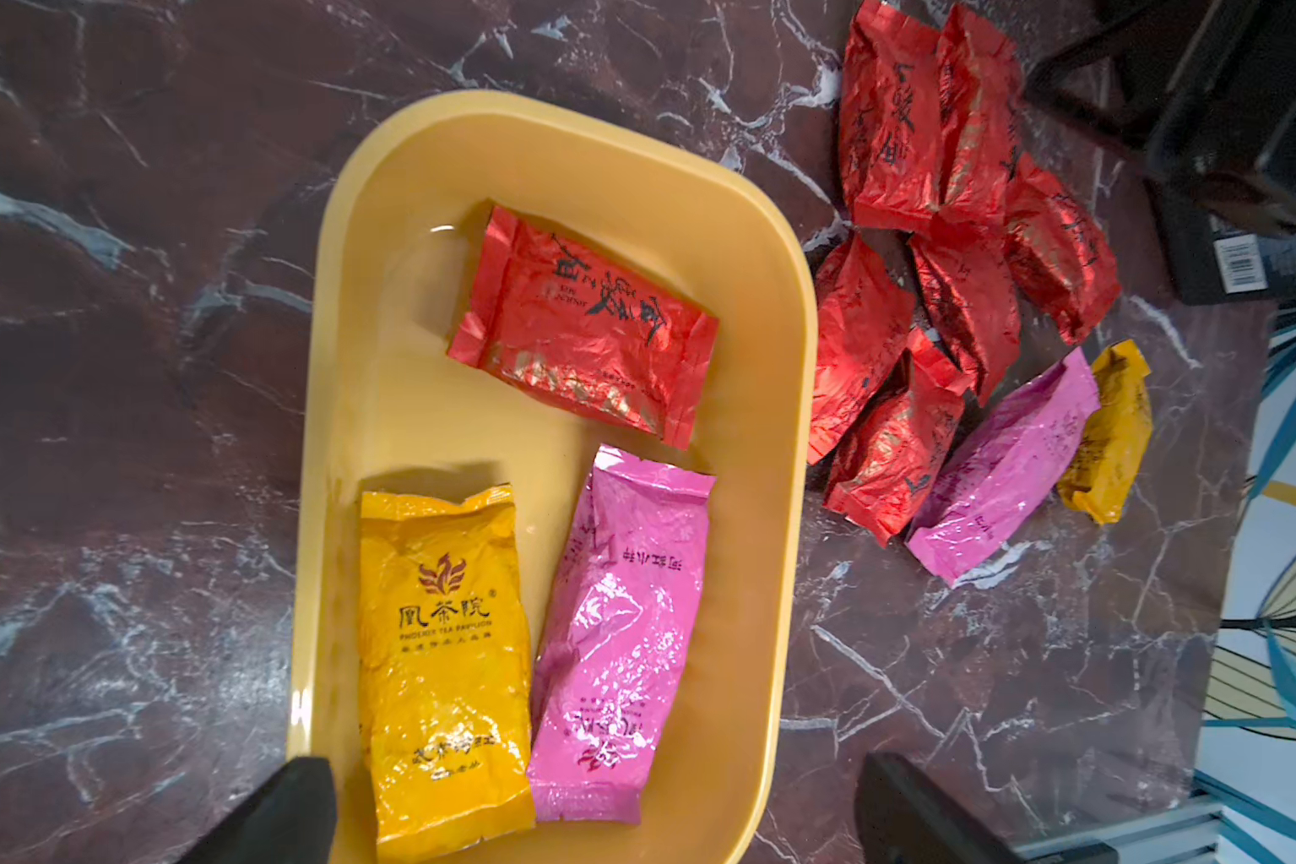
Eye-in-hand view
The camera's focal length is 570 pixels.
<question>From this vantage point, how far off is the pink sachet at <626, 595>? Answer in a sentence.</question>
<answer>The camera is separated from the pink sachet at <626, 595> by 21.5 cm.</answer>
<question>Hey, how wide's the pink sachet at <626, 595>? Answer in a sentence.</question>
<answer>From the image, the width of the pink sachet at <626, 595> is estimated at 5.9 cm.</answer>
